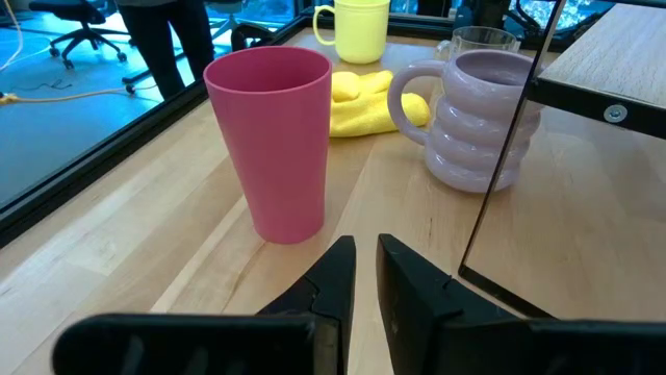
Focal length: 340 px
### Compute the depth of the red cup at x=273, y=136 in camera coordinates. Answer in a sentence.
Measured from the camera, the red cup at x=273, y=136 is 19.8 centimeters away.

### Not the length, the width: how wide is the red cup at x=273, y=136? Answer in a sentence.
A grasp on the red cup at x=273, y=136 requires a jaw opening of about 6.7 centimeters.

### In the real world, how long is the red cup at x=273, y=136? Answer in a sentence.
The longest visible dimension of the red cup at x=273, y=136 is 14.4 centimeters.

